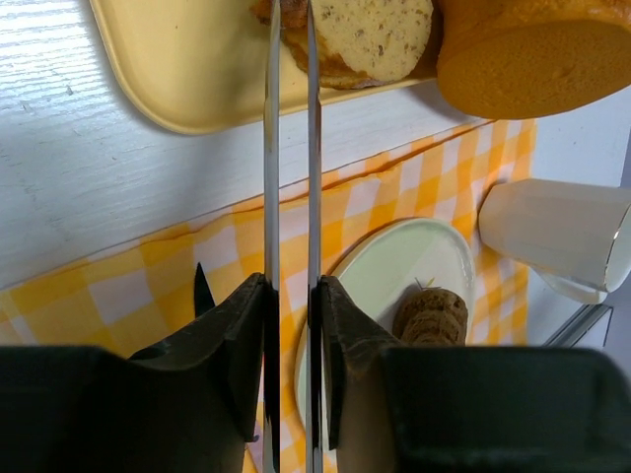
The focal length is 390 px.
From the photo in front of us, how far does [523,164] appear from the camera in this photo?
38.9cm

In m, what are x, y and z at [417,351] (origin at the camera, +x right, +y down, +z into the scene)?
(0.010, 0.010, 0.034)

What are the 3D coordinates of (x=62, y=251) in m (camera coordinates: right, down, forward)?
(-0.109, 0.005, 0.171)

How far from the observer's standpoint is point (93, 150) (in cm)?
16.8

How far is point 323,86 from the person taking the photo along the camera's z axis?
22.7 centimetres

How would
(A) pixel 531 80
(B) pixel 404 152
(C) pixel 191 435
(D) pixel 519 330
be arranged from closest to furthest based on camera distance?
1. (C) pixel 191 435
2. (A) pixel 531 80
3. (B) pixel 404 152
4. (D) pixel 519 330

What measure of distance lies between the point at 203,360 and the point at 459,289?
34.6 cm

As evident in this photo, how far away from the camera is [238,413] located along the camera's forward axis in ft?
0.301

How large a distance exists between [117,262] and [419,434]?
174mm

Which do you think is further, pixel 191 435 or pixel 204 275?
pixel 204 275

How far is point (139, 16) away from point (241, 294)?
131mm

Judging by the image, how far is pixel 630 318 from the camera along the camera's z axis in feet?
2.374

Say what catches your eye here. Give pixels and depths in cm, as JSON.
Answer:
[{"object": "tan slice", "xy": [381, 34], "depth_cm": 21.5}]

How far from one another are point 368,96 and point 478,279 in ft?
0.779

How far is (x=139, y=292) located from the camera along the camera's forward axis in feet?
0.621

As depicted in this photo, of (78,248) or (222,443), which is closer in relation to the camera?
(222,443)

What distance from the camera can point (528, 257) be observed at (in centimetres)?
33.6

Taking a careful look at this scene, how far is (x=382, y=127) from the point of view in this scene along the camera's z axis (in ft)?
0.878
